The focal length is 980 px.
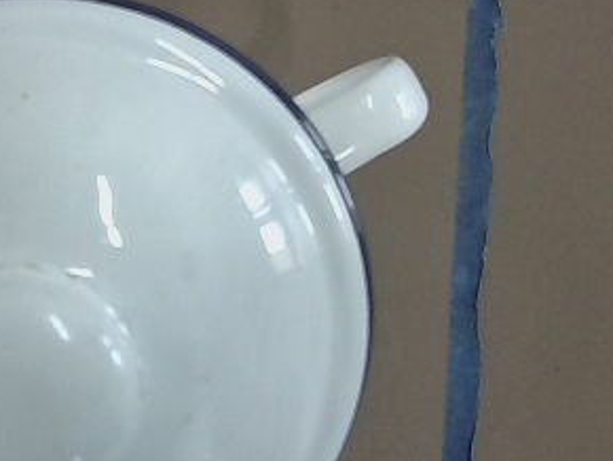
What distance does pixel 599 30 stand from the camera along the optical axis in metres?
0.275

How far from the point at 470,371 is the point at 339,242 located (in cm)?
13.5

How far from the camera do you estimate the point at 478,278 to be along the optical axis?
11.08 inches

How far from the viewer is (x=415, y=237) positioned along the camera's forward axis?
0.902 ft

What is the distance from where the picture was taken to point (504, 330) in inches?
11.17

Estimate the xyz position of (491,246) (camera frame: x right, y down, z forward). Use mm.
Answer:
(51, 4, 279)

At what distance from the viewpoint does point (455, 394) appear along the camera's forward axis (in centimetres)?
28.4

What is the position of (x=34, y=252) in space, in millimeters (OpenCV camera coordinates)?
(-42, 4, 149)

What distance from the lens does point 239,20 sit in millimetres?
257

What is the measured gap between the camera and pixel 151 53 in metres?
0.152

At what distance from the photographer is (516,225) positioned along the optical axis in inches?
11.01

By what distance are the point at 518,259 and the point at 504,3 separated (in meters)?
0.071

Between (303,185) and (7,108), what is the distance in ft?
0.157

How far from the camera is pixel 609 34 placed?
0.276 m

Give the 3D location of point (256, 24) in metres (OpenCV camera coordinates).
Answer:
(-0.013, -0.055, 0.258)
